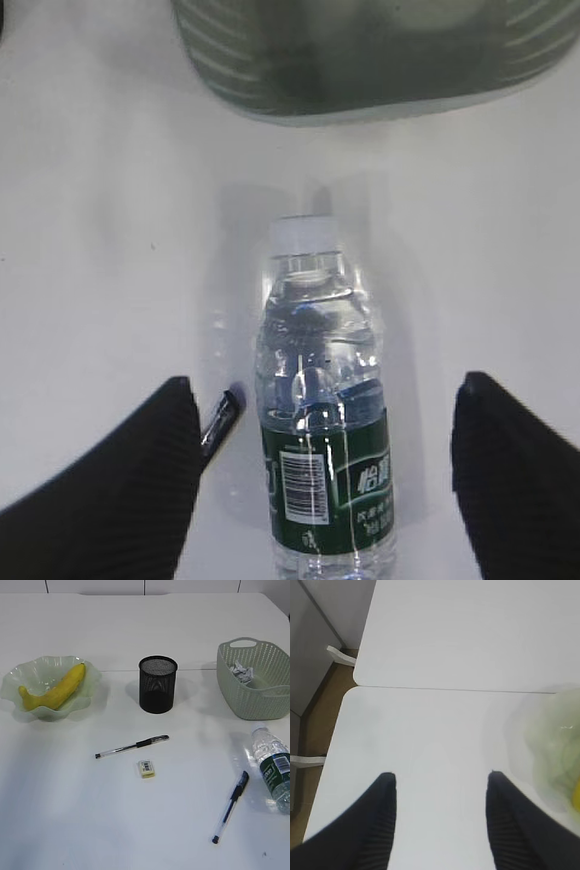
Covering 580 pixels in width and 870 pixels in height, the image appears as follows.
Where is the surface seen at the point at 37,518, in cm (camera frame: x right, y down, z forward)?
(-3.0, 2.7, 7.4)

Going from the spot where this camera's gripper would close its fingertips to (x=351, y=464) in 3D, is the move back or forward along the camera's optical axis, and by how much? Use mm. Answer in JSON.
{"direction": "forward", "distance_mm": 142}

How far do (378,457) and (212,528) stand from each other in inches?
4.79

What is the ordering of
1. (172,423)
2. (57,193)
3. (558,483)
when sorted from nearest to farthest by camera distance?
(558,483) → (172,423) → (57,193)

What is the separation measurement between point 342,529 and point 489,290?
13.5cm

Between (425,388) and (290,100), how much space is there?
16.4 centimetres

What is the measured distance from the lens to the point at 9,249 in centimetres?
33.6

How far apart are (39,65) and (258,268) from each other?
0.16 m

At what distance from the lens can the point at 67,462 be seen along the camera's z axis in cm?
34.8

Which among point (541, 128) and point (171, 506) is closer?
point (171, 506)

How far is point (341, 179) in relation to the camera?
0.30 meters

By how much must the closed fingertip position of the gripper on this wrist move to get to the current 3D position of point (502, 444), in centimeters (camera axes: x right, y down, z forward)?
(2.6, 0.3, -3.2)

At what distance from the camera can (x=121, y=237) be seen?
12.80 inches

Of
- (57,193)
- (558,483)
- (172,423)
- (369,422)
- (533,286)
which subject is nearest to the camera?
(558,483)

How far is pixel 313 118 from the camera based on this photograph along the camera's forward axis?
11.78 inches

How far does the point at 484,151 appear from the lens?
0.29 meters

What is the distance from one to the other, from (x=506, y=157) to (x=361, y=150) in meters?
0.07

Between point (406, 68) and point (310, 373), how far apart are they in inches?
6.10

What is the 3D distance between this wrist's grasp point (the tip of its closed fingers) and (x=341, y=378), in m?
0.14

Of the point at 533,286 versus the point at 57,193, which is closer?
the point at 533,286

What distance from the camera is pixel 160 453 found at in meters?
0.10

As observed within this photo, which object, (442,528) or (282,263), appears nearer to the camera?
(282,263)

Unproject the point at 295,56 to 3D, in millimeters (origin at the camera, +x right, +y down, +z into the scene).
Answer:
(3, -116, 291)

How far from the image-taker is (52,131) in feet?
1.06

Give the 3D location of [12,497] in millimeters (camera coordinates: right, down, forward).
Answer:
(-157, 118, 356)

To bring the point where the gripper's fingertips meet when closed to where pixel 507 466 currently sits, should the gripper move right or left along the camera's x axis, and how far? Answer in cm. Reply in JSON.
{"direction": "right", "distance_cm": 2.6}

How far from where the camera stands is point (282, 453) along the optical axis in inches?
10.64
